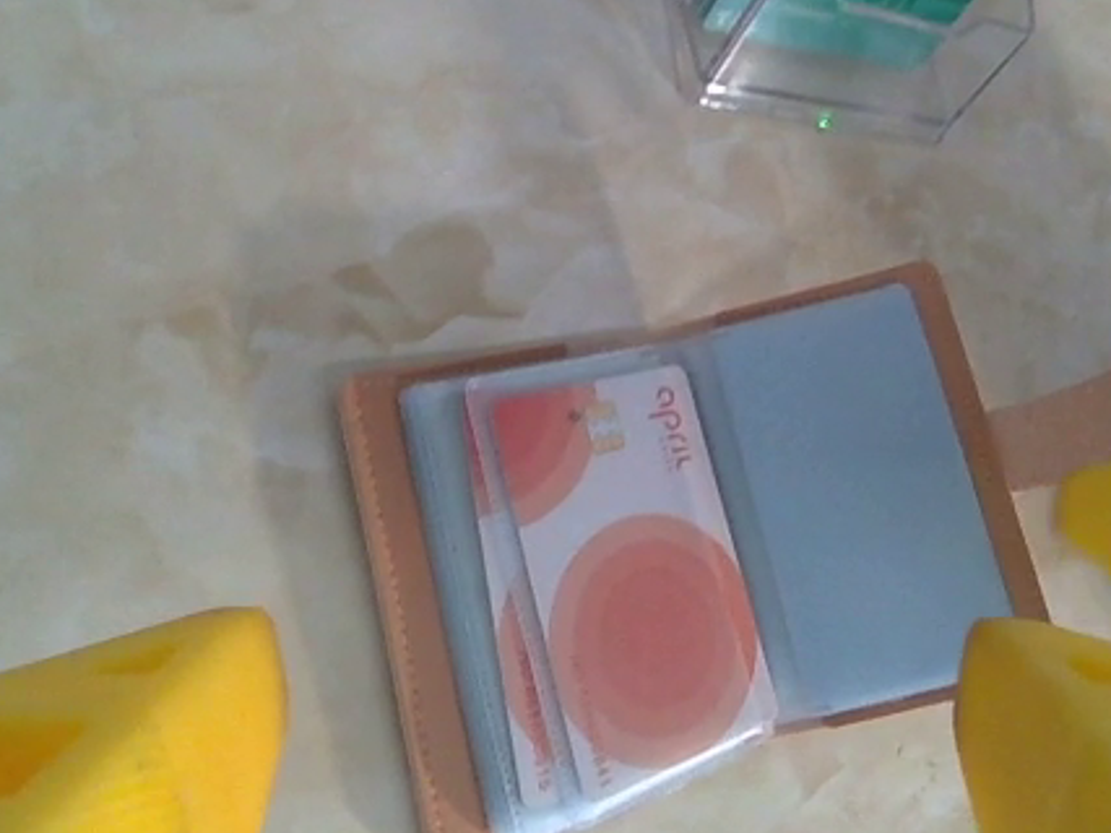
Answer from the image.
Q: Estimate the physical length of the pale pink credit card located at (604, 464) from the picture.
A: approximately 86 millimeters
Q: What's the distance from my viewpoint to the pale pink credit card located at (604, 464)?
A: approximately 235 millimeters
